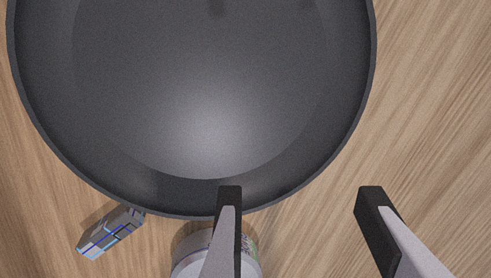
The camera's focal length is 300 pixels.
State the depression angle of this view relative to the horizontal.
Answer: About 63 deg
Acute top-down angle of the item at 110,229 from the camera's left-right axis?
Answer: About 37 deg
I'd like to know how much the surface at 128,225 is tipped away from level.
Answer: About 0 deg
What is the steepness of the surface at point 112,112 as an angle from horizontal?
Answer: About 0 deg
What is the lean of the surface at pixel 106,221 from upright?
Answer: About 1 deg
